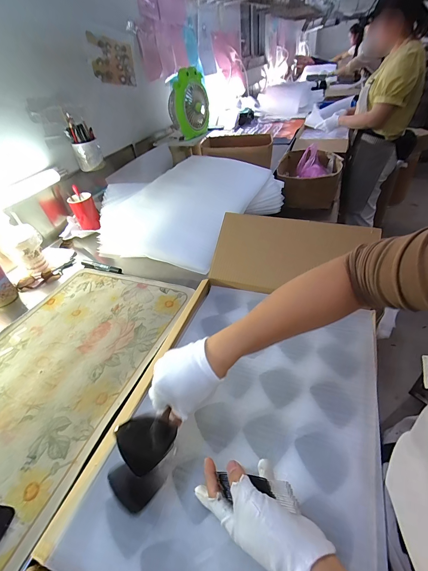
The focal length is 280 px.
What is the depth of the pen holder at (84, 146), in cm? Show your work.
Endpoints: (67, 112), (92, 171)
Actual span ≈ 22.0 cm
Apparent span = sqrt((92 - 67)^2 + (171 - 112)^2) = 64 px
Depth = focal length * actual span / apparent span = 280 * 22.0 / 64 = 96.2 cm
